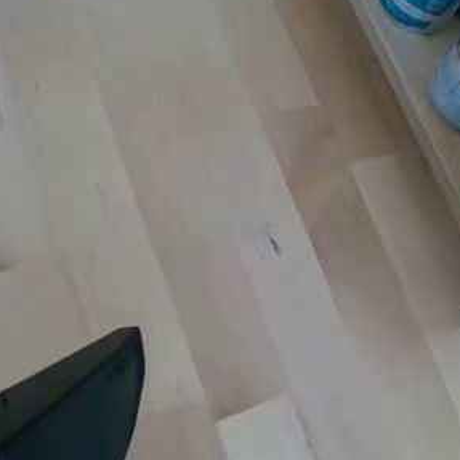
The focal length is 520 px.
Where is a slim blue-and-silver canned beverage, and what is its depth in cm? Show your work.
Location: (419, 10)
Edge pixels: (382, 5), (457, 5)
Size in the image = 457 - 382 = 75 px
True size ≈ 4.7 cm
Depth = focal length · true size / size in the image = 520 · 4.7 / 75 = 32.6 cm
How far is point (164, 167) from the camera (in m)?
0.316
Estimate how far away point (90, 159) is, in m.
0.306
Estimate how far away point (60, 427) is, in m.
0.070
